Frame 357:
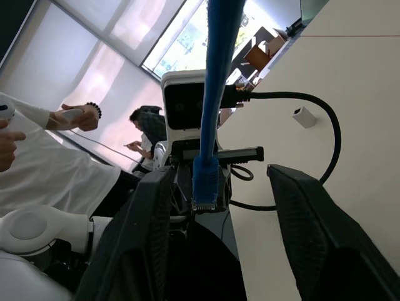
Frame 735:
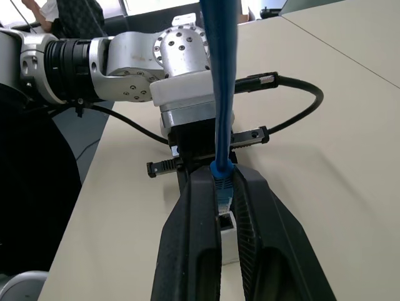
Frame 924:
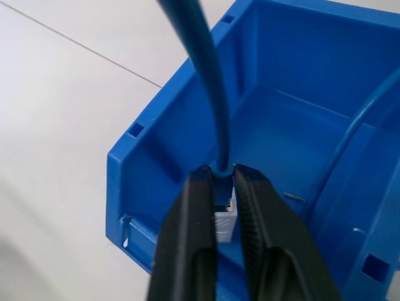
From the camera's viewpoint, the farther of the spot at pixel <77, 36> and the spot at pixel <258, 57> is the spot at pixel <77, 36>.
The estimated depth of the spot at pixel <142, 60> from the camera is 26.6cm.
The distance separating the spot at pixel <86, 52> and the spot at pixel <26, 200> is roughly 18.0cm.
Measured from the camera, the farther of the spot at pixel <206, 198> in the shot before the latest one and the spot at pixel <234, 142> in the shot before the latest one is the spot at pixel <234, 142> in the shot before the latest one.
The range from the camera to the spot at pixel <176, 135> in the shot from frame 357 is 22.1cm.
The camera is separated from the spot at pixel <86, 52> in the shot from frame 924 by 29.4cm.
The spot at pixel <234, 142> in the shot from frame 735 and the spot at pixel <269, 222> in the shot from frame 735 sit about 13.1cm from each other.
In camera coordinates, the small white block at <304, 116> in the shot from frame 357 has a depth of 39.5cm.
